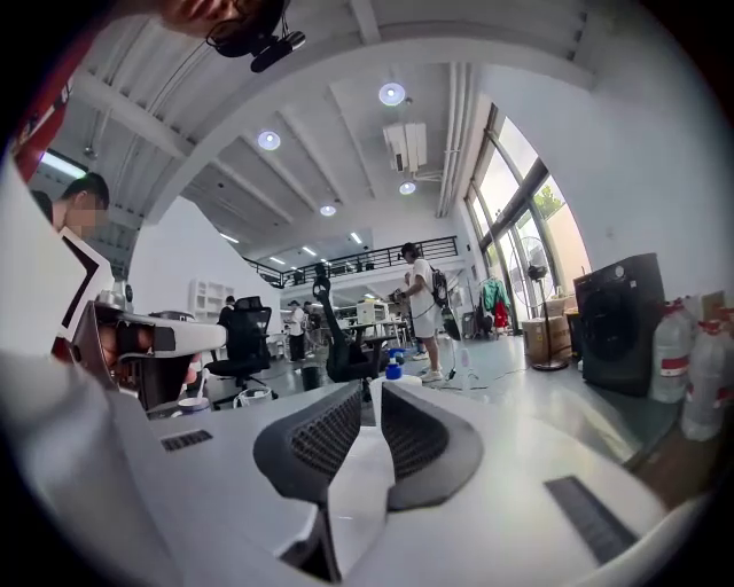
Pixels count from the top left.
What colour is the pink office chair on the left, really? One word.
Black
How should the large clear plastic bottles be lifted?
Upright, with a firm grip
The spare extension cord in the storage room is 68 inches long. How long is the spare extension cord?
The spare extension cord is 68 inches long.
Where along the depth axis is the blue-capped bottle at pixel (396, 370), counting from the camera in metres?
Approximately 0.3 metres.
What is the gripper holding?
Nothing
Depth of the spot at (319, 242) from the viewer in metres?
Approximately 8.1 metres.
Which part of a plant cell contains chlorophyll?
The chloroplasts
